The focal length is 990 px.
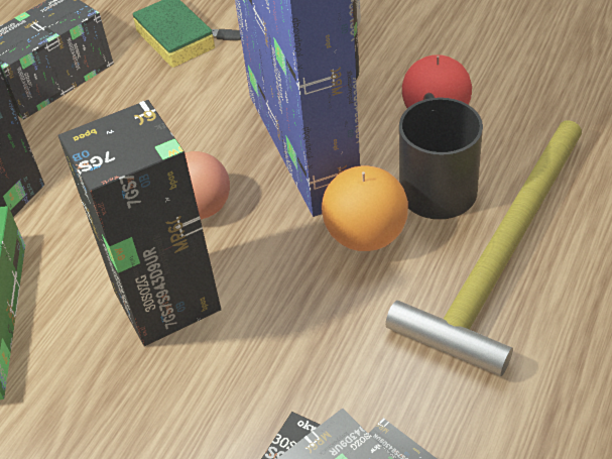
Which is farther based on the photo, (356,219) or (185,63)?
(185,63)

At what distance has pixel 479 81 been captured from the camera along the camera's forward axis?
43.04 inches

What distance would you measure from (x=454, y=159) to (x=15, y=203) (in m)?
0.440

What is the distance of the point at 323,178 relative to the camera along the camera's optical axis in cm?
94.2

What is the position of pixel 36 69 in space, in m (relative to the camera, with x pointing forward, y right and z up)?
(1.081, -0.291, 0.173)

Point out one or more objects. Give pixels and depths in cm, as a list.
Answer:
- box (49, 51): 108.1 cm
- mug (440, 173): 91.4 cm
- sponge (173, 30): 114.7 cm

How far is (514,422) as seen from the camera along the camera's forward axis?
0.810 metres

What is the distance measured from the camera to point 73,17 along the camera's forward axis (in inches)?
43.24

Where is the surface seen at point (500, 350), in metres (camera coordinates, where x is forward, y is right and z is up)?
(0.826, 0.164, -0.102)

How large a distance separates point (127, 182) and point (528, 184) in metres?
0.406

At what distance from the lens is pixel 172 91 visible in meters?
1.119

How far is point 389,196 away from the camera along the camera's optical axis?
0.896 meters

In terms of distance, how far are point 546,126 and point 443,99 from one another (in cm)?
15.6

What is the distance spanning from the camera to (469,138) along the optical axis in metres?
0.961

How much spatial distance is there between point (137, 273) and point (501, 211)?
36.5 cm

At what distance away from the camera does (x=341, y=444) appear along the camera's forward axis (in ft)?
2.436

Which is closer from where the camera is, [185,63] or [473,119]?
[473,119]
